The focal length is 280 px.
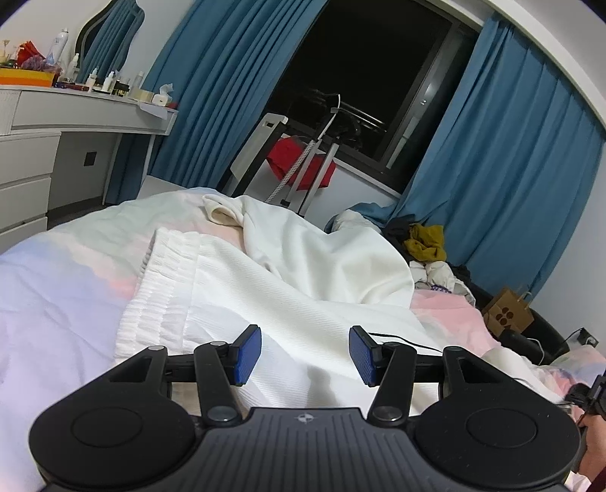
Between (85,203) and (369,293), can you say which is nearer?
(369,293)

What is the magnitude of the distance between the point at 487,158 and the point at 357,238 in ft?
5.25

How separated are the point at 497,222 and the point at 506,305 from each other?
1.874ft

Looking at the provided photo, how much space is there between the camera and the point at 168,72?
145.1 centimetres

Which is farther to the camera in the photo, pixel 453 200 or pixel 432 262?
pixel 453 200

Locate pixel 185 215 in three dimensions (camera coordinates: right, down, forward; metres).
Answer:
(-0.227, -0.090, 0.490)

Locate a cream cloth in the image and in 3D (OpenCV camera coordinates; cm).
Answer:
(326,246), at (3.3, -3.0, 49.3)

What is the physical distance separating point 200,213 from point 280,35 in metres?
1.59

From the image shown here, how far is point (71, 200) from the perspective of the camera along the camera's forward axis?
1.35 meters

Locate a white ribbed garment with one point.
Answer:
(288, 303)

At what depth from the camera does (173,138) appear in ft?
5.27

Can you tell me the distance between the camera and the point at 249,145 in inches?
54.00

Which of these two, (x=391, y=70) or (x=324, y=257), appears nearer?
(x=324, y=257)

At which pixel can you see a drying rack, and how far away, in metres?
[303,159], 1.390 metres

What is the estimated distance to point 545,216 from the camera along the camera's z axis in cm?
157.1

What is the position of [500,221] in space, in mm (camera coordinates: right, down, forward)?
(1329, -293, 1615)

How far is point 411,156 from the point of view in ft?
5.82

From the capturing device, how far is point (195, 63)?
144.4 cm

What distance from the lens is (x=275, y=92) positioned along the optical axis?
1655 mm

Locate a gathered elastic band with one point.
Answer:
[163,288]

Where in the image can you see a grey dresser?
(57,125)

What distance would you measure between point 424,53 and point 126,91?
1.95m
